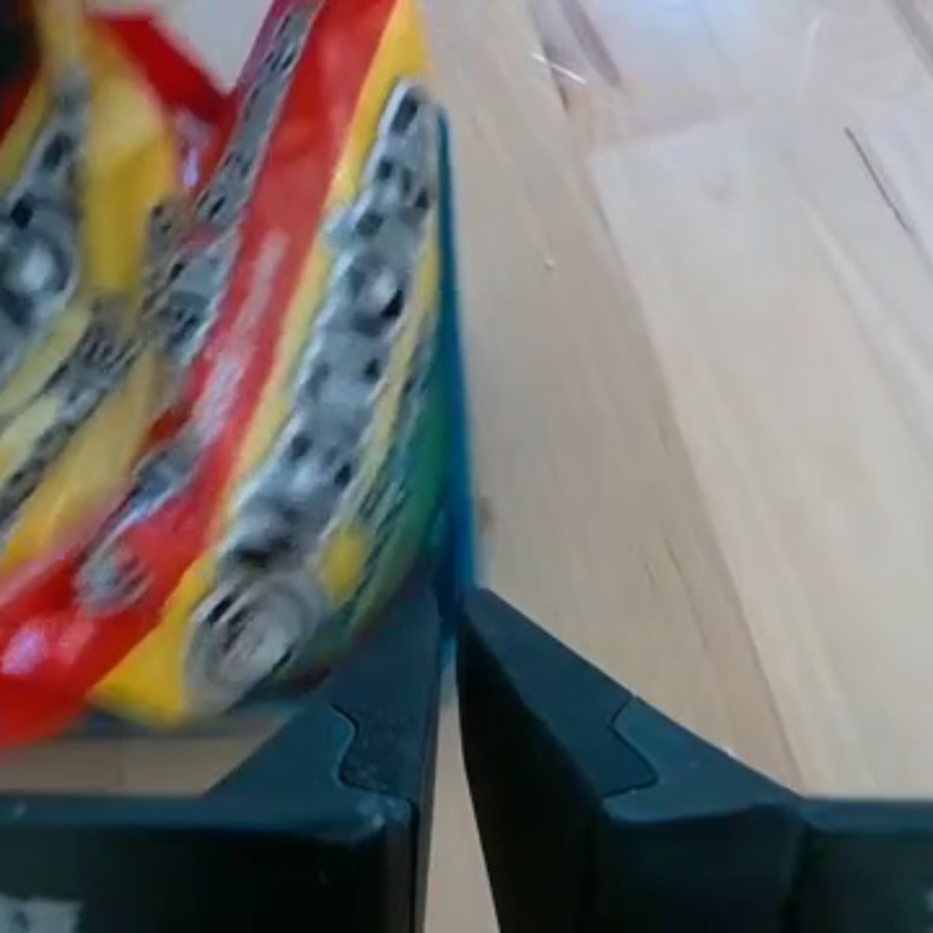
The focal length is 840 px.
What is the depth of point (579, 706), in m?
0.073
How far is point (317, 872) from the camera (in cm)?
3.6
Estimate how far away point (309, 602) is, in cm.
12.5
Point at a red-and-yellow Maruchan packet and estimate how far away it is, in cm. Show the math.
Position in the image: (167, 618)
Opposite edges: (115, 708), (424, 66)
Size in the image = √((424 − 115)² + (708 − 66)²) = 712 px
Actual size ≈ 10.4 cm
Distance from the camera = focal length × actual size ÷ size in the image = 840 × 10.4 ÷ 712 = 12.3 cm
